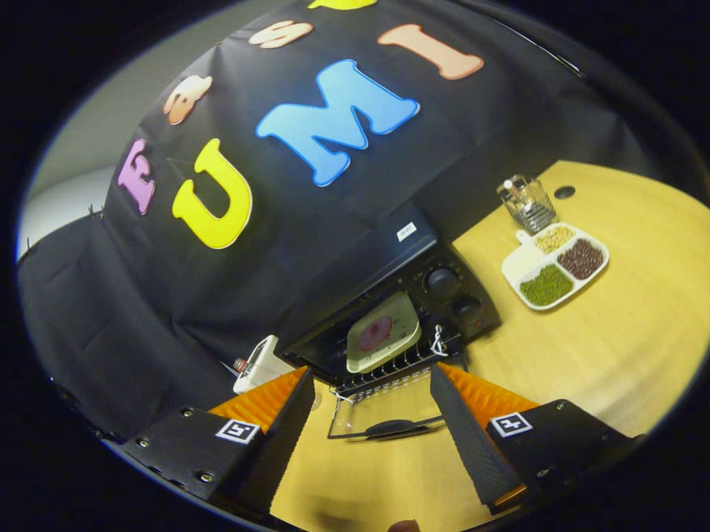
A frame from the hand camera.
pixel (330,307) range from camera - 333 millimetres
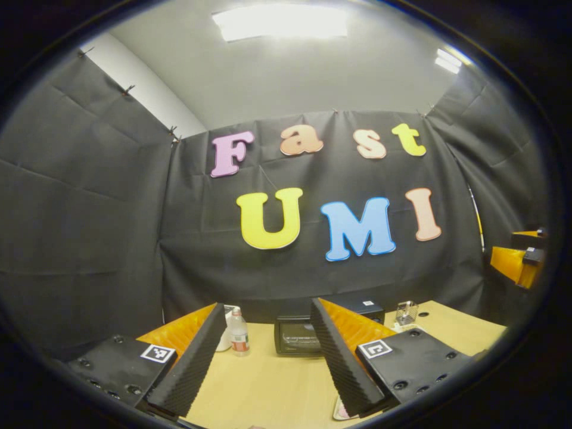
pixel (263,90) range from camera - 2034 millimetres
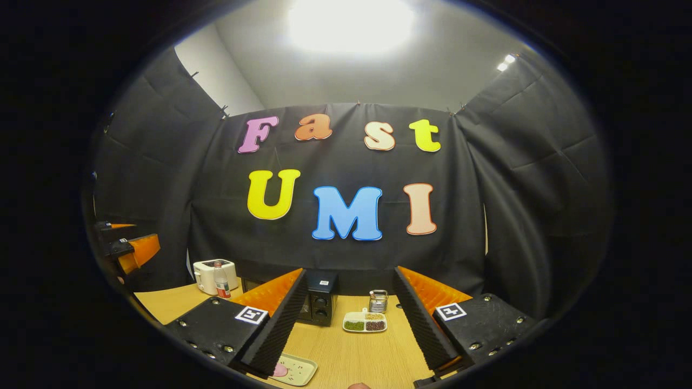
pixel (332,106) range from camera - 1086 millimetres
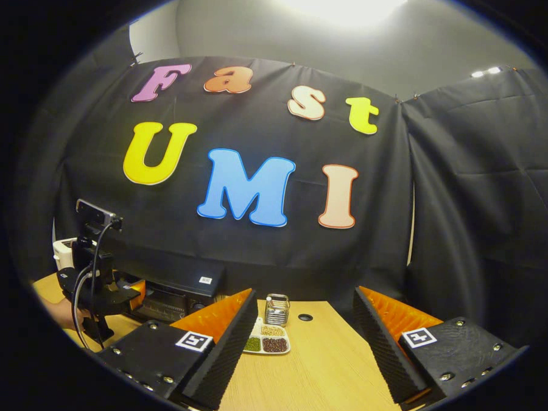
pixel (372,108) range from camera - 894 millimetres
